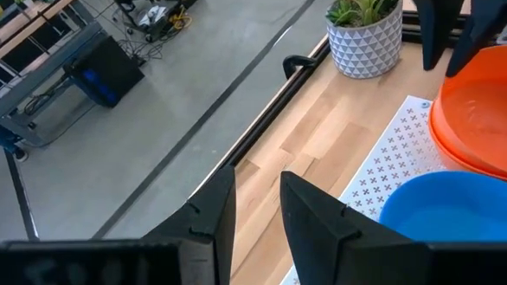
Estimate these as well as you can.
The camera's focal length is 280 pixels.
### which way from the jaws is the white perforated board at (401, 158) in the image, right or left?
right

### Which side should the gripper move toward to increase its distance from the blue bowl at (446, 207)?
left

